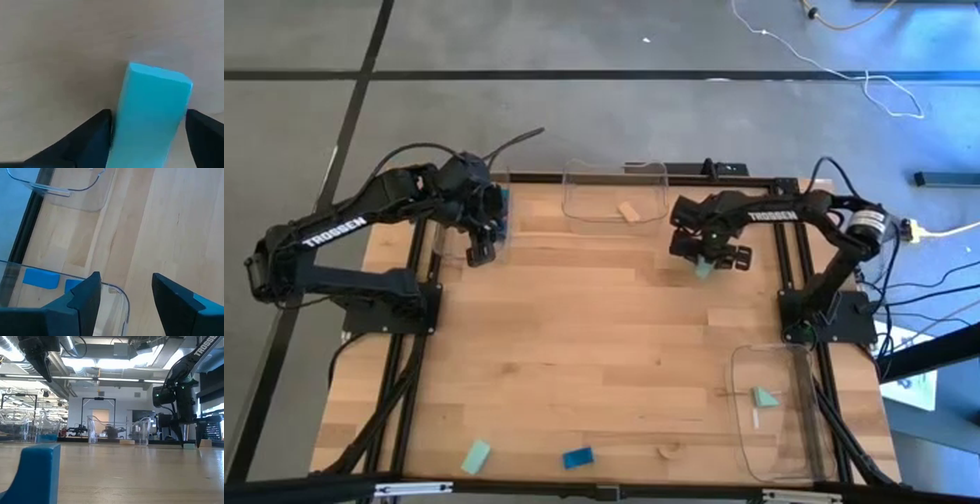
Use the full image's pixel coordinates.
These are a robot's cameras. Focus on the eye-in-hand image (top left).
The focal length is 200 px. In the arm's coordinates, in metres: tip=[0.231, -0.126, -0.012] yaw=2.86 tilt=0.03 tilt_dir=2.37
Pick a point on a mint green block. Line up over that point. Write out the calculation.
Mint green block: at (149, 124)
Where the gripper would land: (151, 117)
Error right in the image ≈ -0.002 m
Error up in the image ≈ 0.005 m (as if seen from straight overhead; perspective puts the point's pixel below the landing spot)
Image right, in the arm's axes = (cos(yaw), sin(yaw)) = (cos(2.86), sin(2.86)) = (-0.961, 0.278)
Image up, in the arm's axes = (-sin(yaw), cos(yaw)) = (-0.278, -0.961)
Move = error right × image right + error up × image up = -0.002 × (-0.961, 0.278) + 0.005 × (-0.278, -0.961) = (0.001, -0.005) m
New position = tip + move = (0.231, -0.126) + (0.001, -0.005) = (0.232, -0.131) m
Length of the move = √(0.001² + (-0.005)²) = 0.005 m
Already lined up (within 0.02 m)? 0.005 < 0.02, so yes
